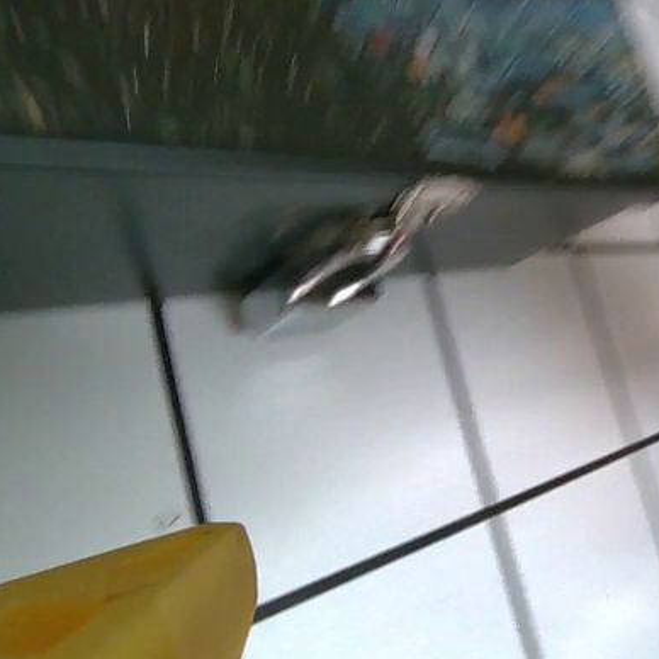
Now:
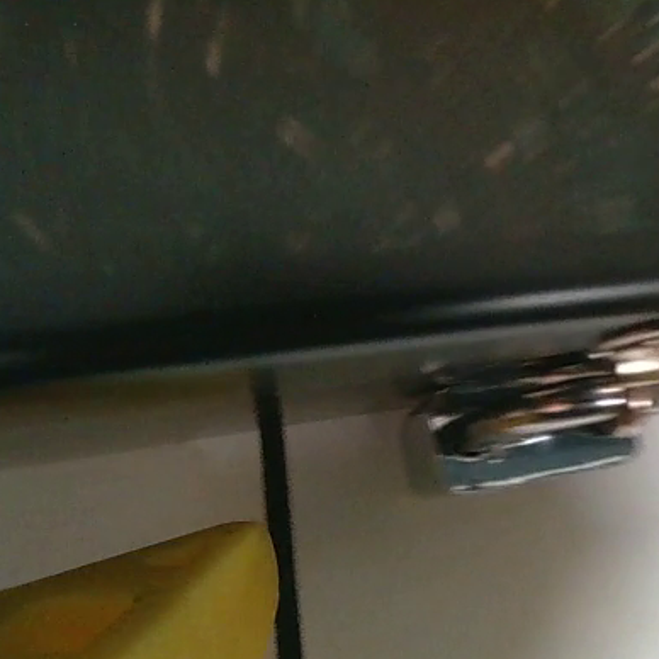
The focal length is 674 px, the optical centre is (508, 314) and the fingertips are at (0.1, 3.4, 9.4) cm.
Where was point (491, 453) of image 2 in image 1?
[302, 300]
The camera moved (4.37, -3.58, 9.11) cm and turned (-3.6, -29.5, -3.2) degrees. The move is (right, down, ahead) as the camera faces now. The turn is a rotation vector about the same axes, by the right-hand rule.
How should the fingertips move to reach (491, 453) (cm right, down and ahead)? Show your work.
In image 1: (302, 300)
Lens distortion: small
Corrected for the turn = (302, 300) rotated by (3.6, 29.5, 3.2) degrees = (660, 256)
Shift in y = 256 − 453 = -197 px
Pixels from centre = 256 − 314 = -58 px
Depth = (focal length × move down − pixels from centre × move ahead) ÷ shift = (674 × (-3.58) − (-58) × 9.11) ÷ (-197) = (-2412.92 − (-528.38)) ÷ (-197) = -1884.54 ÷ (-197) = 9.6 cm
Right of the camera = (x − centre x) × depth ÷ focal length = (491 − 508) × 9.6 ÷ 674 = -0.2 cm
Down from the camera = (y − centre y) × depth ÷ focal length = (453 − 314) × 9.6 ÷ 674 = 2.0 cm
Offset = (right, down, depth) − fingertips = (-0.2, 2.0, 9.6) − (0.1, 3.4, 9.4) = (-0.3, -1.4, 0.2) cm
Would the fingertips close on that exact spot? maybe
